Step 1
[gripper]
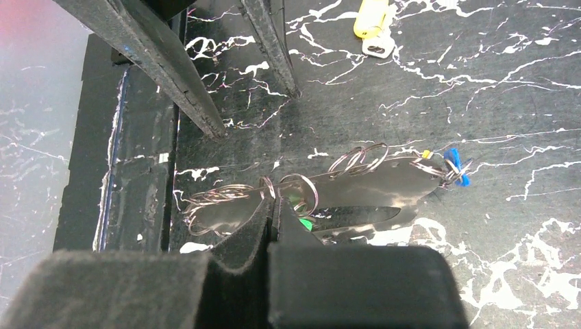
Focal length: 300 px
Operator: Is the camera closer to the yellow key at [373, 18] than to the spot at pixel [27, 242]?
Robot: yes
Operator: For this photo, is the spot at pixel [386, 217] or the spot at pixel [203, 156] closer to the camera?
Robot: the spot at pixel [386, 217]
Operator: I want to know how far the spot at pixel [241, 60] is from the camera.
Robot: 11 inches
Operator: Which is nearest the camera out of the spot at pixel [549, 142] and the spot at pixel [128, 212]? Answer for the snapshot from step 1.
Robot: the spot at pixel [549, 142]
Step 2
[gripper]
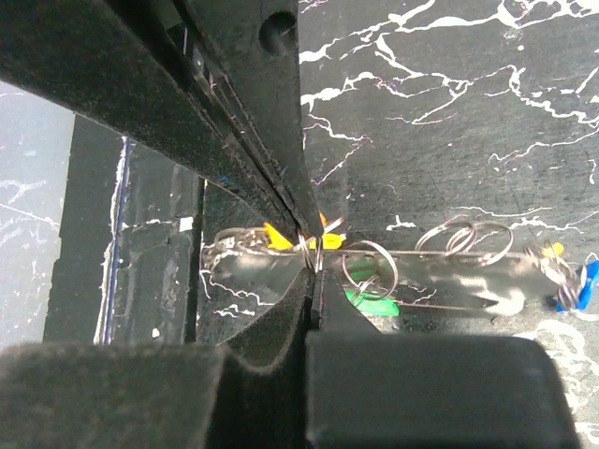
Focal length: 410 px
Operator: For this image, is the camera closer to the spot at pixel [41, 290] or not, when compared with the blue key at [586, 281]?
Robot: no
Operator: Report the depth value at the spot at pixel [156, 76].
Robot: 3 inches
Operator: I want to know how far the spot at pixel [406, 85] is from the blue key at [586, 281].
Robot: 6 inches
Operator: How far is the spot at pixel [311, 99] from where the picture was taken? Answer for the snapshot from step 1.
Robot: 10 inches
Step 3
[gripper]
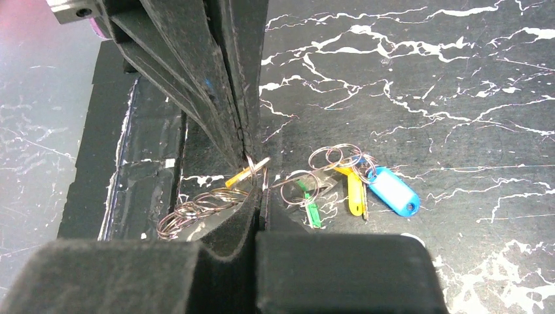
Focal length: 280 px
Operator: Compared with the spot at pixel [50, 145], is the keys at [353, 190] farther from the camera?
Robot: no
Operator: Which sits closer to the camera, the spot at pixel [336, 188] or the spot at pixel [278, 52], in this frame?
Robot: the spot at pixel [336, 188]
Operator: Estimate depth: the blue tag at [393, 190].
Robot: 9 inches
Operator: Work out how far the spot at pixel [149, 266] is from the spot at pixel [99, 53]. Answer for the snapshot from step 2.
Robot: 10 inches
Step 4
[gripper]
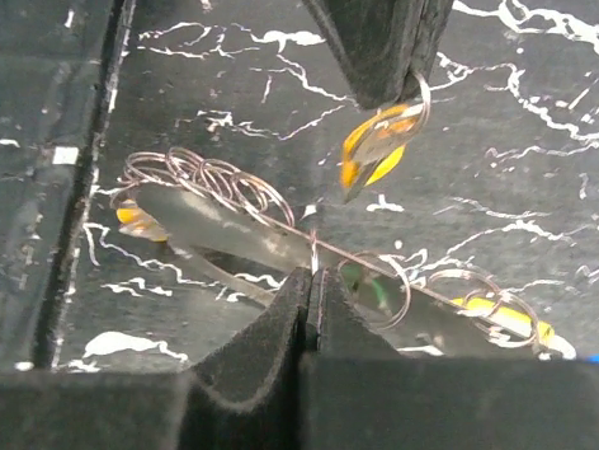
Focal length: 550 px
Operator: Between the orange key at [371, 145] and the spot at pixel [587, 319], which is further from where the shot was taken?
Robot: the spot at pixel [587, 319]
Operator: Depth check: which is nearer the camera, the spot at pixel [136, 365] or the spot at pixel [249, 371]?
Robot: the spot at pixel [249, 371]
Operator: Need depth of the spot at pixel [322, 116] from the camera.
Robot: 11 inches
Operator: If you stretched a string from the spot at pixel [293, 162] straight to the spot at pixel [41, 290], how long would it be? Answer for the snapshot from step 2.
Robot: 12 inches
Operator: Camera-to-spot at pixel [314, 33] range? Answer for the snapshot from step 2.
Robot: 11 inches
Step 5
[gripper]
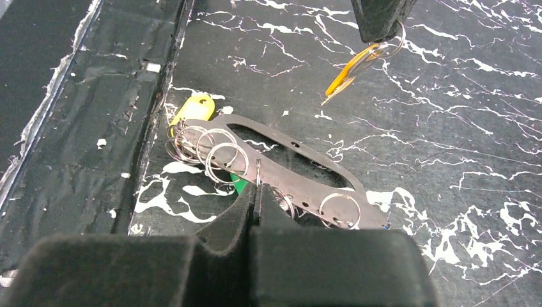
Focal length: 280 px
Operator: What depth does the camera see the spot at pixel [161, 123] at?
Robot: 8 inches
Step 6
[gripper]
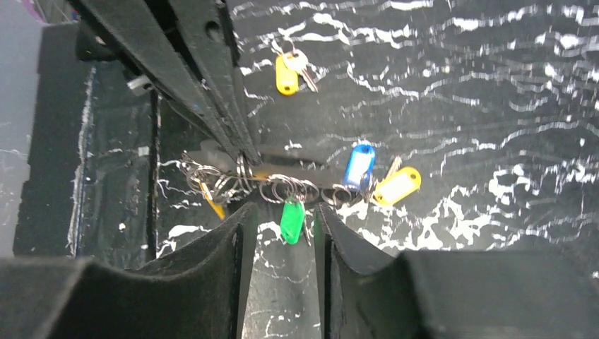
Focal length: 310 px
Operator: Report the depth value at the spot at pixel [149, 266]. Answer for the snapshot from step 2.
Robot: 11 inches
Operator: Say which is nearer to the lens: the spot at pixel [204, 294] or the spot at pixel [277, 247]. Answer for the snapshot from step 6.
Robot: the spot at pixel [204, 294]
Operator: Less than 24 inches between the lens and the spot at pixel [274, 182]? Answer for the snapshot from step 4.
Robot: yes
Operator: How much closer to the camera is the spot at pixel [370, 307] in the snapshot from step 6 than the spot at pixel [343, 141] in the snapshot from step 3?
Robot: 8 inches
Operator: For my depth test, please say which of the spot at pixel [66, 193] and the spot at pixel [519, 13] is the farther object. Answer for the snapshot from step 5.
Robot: the spot at pixel [519, 13]
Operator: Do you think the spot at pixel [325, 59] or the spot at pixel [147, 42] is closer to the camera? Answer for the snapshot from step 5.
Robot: the spot at pixel [147, 42]
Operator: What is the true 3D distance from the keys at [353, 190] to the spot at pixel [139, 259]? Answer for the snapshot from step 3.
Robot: 8 inches
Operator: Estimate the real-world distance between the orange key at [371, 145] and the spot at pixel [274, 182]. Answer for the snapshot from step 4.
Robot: 4 inches
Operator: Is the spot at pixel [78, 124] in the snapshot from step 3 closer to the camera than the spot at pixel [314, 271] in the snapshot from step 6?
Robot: no
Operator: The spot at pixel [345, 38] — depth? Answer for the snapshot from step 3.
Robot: 12 inches
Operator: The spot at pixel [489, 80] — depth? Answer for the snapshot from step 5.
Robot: 13 inches
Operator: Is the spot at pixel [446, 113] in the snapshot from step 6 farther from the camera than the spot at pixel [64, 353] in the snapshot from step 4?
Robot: yes
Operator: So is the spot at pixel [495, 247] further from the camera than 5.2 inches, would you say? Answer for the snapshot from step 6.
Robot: yes
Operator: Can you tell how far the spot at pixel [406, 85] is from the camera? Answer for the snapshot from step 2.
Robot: 10 inches
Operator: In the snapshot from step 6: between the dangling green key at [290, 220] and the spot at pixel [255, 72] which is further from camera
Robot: the spot at pixel [255, 72]
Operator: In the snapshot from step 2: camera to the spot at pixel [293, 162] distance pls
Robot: 4 inches
